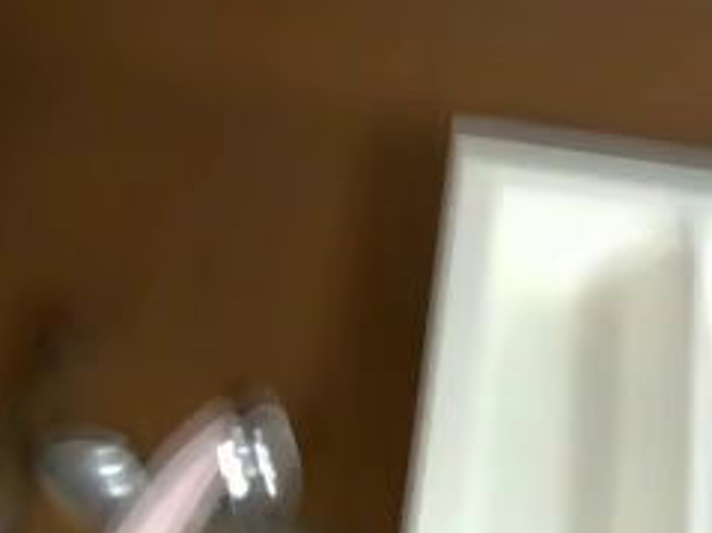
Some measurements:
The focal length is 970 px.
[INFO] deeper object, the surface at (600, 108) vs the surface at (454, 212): The surface at (600, 108)
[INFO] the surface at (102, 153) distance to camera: 44.1cm
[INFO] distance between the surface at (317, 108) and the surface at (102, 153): 10.2cm
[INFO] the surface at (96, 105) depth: 45.3cm
